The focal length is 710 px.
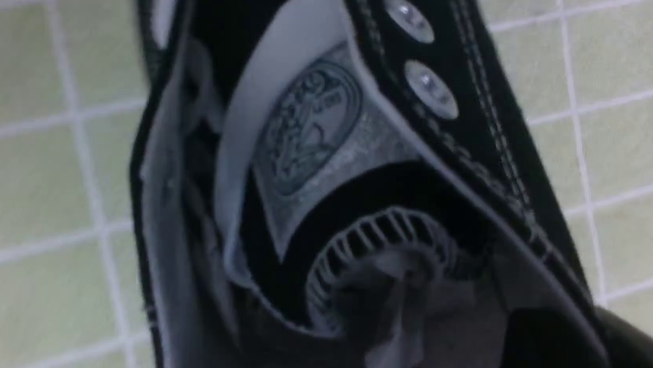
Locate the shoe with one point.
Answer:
(323, 129)

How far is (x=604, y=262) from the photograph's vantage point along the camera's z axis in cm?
30.1

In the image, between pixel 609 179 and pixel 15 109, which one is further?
pixel 609 179

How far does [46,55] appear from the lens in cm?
24.0

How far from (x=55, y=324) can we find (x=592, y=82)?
0.23 metres

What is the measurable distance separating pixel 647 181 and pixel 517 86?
0.230 feet

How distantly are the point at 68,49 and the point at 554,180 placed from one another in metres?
0.19

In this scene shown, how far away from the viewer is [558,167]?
29.2 cm

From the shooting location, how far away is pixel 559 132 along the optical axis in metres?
0.29

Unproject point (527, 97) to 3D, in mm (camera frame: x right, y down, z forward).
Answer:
(79, -34, 288)

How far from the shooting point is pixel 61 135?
24.3cm

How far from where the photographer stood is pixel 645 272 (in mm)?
306

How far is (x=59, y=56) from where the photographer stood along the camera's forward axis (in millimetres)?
241

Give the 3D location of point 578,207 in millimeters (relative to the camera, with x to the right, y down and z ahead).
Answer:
(101, 9, 295)

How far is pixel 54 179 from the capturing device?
243 mm

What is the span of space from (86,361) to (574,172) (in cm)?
20.1

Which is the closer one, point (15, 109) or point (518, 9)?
point (15, 109)

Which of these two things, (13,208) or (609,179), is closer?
(13,208)
